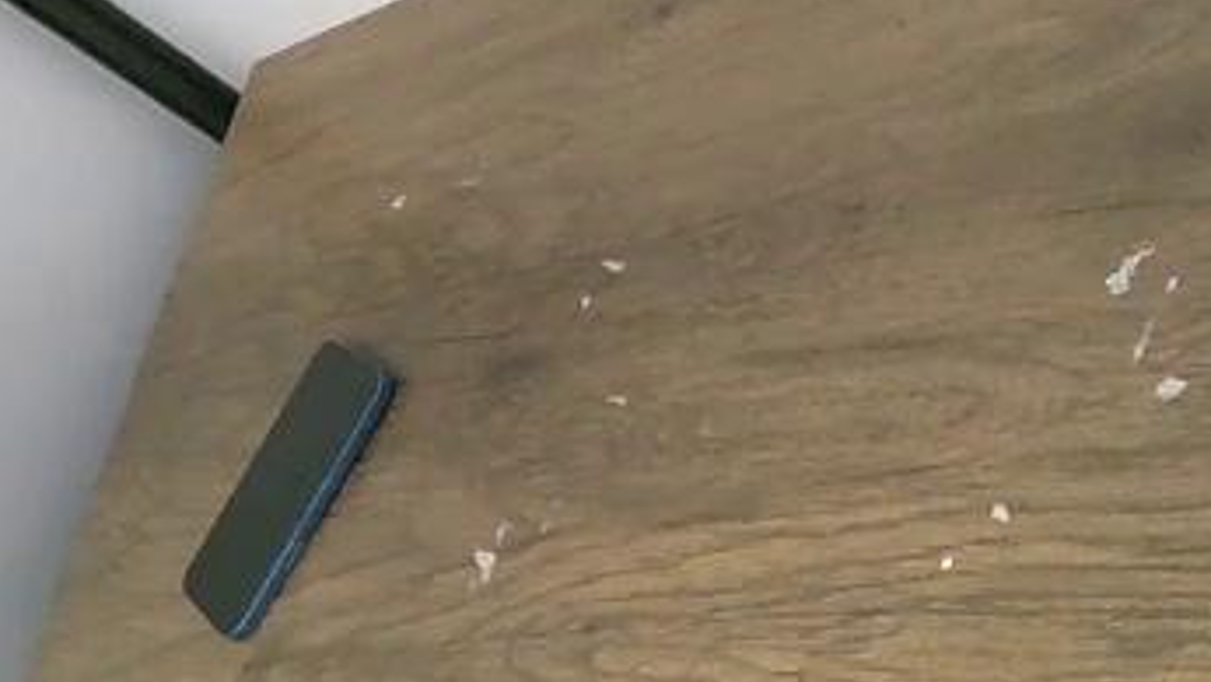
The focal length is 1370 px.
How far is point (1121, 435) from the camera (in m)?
0.41
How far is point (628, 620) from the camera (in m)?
0.50
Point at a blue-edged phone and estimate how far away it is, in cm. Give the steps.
Location: (295, 487)
Edge pixels: (210, 620), (371, 350)
Size in the image = √((371 − 210)² + (620 − 350)²) = 314 px
Actual size ≈ 15.1 cm
Distance = focal length × actual size ÷ size in the image = 1370 × 15.1 ÷ 314 = 65.9 cm
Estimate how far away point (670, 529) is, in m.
0.51
